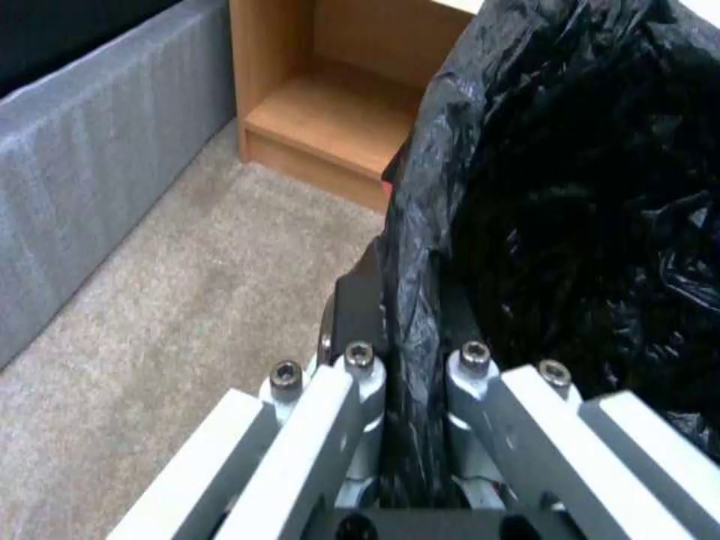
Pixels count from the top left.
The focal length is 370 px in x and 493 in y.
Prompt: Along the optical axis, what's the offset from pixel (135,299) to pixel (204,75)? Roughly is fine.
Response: 15cm

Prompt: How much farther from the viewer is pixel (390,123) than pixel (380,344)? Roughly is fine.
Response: 59cm

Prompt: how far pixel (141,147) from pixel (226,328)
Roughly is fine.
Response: 24cm

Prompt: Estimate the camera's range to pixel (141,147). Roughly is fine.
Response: 52cm

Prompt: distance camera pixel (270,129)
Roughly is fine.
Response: 63cm

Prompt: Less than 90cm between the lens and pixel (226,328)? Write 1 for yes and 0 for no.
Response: 1

